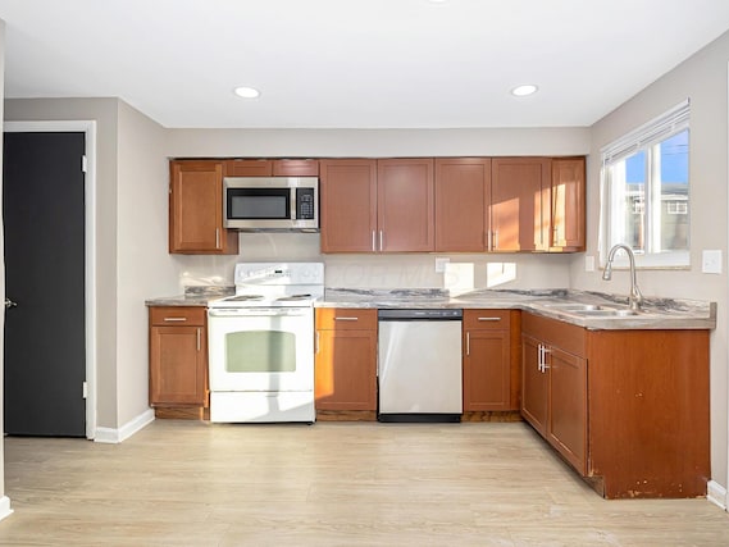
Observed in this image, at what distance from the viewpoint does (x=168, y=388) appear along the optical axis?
346 cm

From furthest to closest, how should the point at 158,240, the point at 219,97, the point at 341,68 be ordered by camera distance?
the point at 158,240, the point at 219,97, the point at 341,68

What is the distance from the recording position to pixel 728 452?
209 centimetres

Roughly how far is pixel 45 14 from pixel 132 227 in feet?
4.65

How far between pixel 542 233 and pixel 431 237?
0.88 metres

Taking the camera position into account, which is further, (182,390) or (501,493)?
(182,390)

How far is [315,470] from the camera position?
2.60m

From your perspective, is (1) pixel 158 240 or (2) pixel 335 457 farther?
(1) pixel 158 240

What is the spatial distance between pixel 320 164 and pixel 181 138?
3.68 feet

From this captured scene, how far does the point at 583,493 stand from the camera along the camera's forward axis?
2.28 meters

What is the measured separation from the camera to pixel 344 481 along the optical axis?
2.47 m

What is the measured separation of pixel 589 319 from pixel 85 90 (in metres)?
3.24

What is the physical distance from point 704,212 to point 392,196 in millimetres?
2058

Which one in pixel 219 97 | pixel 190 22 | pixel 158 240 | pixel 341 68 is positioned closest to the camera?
pixel 190 22

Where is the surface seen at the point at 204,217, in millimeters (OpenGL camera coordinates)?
(-1264, 446, -3701)

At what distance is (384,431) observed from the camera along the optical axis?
323 centimetres

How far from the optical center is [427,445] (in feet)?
9.68

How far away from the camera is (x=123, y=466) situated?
2.69 metres

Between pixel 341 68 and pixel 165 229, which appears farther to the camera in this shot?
pixel 165 229

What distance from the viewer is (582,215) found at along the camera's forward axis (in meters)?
3.57

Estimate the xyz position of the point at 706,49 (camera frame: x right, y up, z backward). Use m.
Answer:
(1.68, 1.10, -2.22)

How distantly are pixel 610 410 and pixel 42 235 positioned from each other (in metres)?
3.49

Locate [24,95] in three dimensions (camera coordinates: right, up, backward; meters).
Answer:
(-2.16, 1.14, -3.02)
